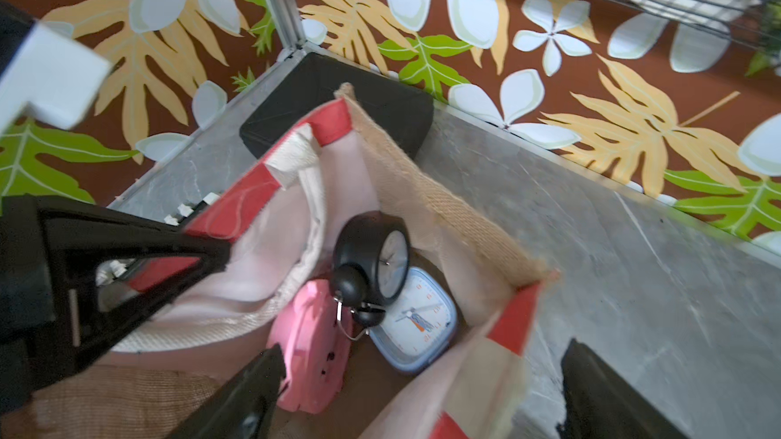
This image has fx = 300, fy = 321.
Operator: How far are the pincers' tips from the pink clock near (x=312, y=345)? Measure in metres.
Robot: 0.189 m
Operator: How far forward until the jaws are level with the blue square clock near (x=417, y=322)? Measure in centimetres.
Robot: 17.5 cm
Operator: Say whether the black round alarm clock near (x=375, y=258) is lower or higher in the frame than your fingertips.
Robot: Higher
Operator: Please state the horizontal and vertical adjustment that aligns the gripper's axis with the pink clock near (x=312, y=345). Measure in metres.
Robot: Left: 0.089 m and down: 0.128 m
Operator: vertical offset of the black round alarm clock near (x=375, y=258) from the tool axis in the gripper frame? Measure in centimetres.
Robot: Down: 8.3 cm
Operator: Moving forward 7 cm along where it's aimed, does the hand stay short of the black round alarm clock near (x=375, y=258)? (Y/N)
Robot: Y
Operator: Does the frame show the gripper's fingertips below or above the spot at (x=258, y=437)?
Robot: Above
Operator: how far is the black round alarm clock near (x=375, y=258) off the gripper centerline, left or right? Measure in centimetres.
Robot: Left: 4.0 cm
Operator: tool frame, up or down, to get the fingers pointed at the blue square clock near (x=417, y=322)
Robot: Down
